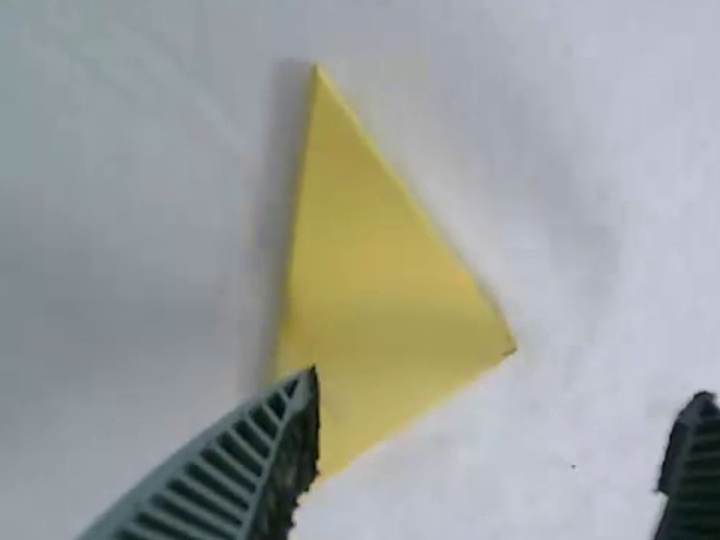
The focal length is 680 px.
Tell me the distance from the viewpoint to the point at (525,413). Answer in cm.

15.5cm

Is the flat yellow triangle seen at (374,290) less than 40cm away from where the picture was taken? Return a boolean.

true

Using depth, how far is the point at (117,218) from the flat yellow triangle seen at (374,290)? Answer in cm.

5.6cm

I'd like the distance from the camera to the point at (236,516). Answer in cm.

9.1cm

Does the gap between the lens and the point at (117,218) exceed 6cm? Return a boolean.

true

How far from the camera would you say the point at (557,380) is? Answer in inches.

6.0in

